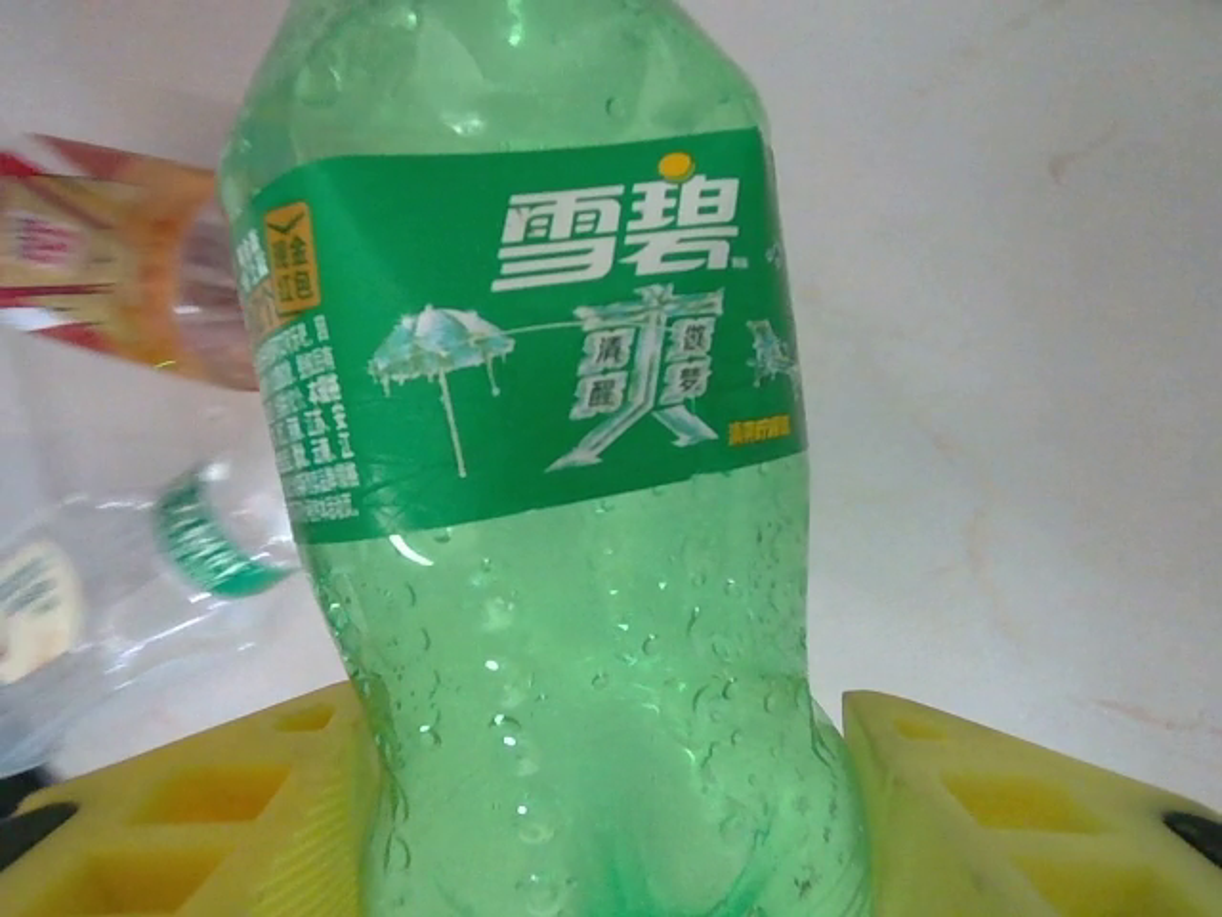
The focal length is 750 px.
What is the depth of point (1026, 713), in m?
0.16
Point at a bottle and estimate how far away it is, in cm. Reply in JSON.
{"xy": [499, 205], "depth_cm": 6.1}
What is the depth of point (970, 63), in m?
0.16
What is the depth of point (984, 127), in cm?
16.2
